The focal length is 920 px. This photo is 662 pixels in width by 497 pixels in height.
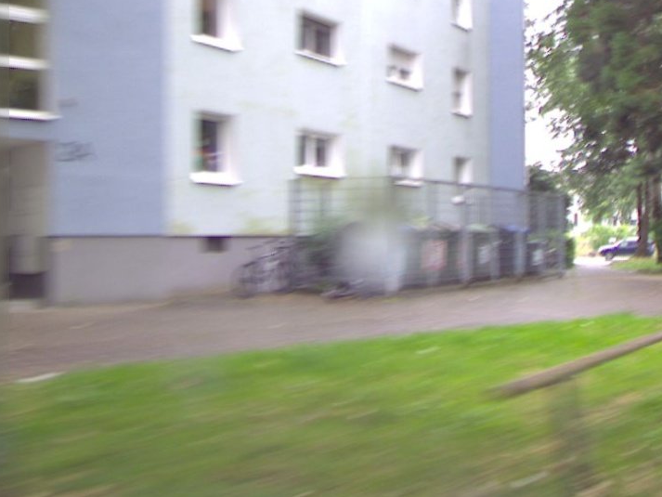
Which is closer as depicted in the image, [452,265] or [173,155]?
[173,155]

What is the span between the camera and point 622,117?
2767 cm

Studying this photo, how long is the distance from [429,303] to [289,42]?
789cm

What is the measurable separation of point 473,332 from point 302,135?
40.4ft

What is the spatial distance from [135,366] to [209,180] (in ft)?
34.4

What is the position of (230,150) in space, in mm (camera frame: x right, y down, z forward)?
(-2136, -2032, 19679)

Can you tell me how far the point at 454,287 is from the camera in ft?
65.2

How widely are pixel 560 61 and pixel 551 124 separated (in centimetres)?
1246

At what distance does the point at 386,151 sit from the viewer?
82.8 feet

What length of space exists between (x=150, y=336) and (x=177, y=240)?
21.4 feet

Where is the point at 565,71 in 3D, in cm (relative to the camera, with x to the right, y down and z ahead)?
(1133, -822, 4409)

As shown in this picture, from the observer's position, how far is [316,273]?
18.4m

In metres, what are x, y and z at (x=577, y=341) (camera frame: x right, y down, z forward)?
(2.72, 0.98, 10.21)

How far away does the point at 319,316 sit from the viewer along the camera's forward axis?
46.3ft

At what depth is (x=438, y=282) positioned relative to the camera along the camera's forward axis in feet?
62.9

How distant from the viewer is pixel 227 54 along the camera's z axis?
19.3m

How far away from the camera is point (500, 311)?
14.8 m

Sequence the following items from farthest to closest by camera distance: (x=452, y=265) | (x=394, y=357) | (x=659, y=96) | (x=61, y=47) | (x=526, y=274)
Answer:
(x=659, y=96) → (x=526, y=274) → (x=452, y=265) → (x=61, y=47) → (x=394, y=357)

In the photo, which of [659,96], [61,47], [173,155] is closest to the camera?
[61,47]

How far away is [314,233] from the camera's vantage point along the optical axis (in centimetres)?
1919

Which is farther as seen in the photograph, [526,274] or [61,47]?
[526,274]

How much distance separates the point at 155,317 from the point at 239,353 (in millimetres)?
4560

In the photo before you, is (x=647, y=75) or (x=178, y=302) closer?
(x=178, y=302)
